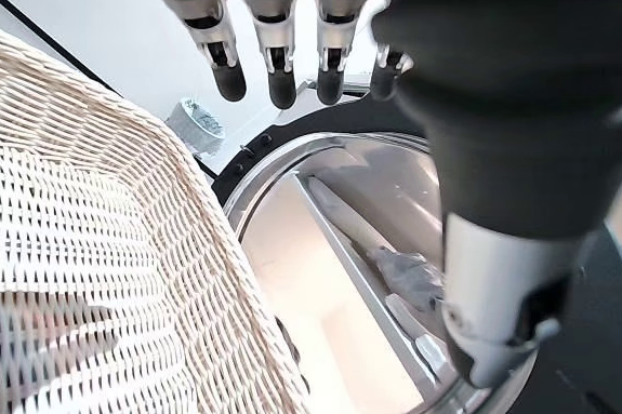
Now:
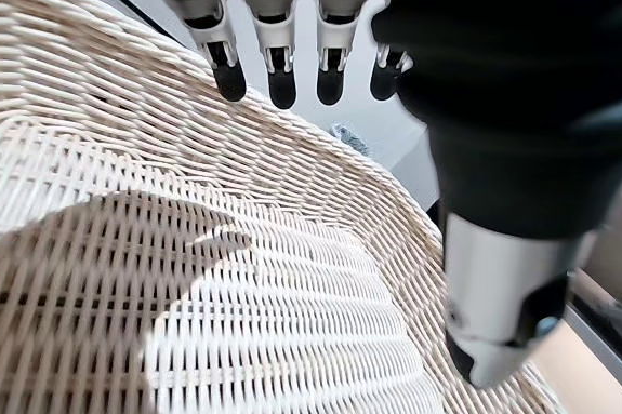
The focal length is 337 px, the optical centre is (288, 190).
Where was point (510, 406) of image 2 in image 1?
[226, 315]
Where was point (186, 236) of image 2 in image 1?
out of view
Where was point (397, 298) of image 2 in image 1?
[154, 239]
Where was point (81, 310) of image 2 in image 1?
out of view
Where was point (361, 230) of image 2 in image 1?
[128, 178]
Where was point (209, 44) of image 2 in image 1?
on the gripper
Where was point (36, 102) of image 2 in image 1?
out of view
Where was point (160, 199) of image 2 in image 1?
out of view
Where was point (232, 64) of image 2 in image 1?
on the gripper
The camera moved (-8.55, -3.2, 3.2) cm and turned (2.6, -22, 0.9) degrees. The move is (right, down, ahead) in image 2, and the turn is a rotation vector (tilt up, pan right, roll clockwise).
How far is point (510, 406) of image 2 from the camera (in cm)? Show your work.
In image 1: (226, 315)
Lens distortion: small
With the camera's turn undone = (226, 315) rotated by (-2.6, 22, -0.9) degrees = (359, 333)
Parallax in x = 359 - 510 = -151 px
Pixels from centre = 359 - 288 = 71 px
Depth = (focal length × move right - pixels from centre × move ahead) / parallax = (337 × (-8.55) - 71 × 3.2) / (-151) = (-2881.35 - 227.2) / (-151) = -3108.55 / (-151) = 20.6 cm
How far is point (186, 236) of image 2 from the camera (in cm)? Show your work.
In image 1: out of view, so can't triangulate
Estimated depth ≈ 17.8 cm
